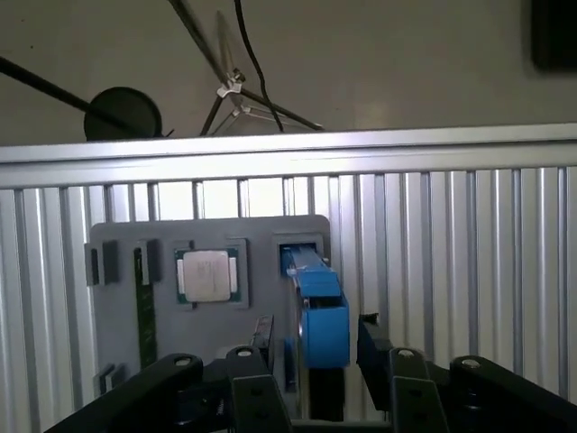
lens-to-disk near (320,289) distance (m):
0.164
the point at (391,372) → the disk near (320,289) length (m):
0.066
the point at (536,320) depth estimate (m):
0.312
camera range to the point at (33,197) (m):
0.313
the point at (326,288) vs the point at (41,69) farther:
point at (41,69)
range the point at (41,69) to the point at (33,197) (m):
1.101
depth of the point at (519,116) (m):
1.118
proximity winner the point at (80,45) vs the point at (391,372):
point at (391,372)
